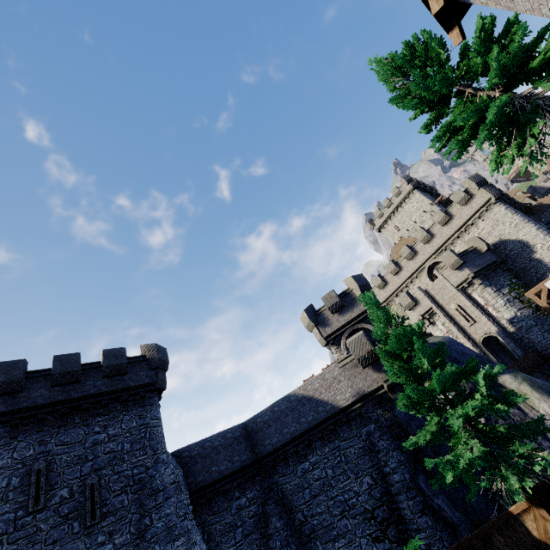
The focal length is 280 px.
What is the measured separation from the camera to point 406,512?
1383 centimetres

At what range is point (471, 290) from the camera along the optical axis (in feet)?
95.3

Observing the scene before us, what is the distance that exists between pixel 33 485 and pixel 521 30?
26428 mm

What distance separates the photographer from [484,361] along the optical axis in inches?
730

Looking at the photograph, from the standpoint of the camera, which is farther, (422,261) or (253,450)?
(422,261)

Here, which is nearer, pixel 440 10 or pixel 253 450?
pixel 440 10

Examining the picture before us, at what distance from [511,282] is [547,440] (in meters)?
20.4

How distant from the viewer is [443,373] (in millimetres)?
10812

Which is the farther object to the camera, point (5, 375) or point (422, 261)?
point (422, 261)

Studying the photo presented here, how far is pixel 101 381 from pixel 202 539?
10.4m

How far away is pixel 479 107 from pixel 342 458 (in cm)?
1916

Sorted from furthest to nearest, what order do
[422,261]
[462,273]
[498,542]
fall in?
[422,261]
[462,273]
[498,542]

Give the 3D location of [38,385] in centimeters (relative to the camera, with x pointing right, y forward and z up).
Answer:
(-1335, 1551, -623)

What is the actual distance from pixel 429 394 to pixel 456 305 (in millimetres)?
23254

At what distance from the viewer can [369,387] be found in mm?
17297

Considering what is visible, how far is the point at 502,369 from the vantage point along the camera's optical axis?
1028 cm

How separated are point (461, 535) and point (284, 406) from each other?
35.3 ft

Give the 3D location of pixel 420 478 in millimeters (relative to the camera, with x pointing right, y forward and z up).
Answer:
(7424, 14016, -10358)

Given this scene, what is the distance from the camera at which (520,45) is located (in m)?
9.17

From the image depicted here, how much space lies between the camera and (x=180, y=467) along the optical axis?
1769cm

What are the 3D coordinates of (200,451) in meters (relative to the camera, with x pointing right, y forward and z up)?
(-5.01, 18.52, -11.89)

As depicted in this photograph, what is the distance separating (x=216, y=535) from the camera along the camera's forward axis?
16.3m

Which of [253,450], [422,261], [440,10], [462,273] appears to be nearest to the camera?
[440,10]
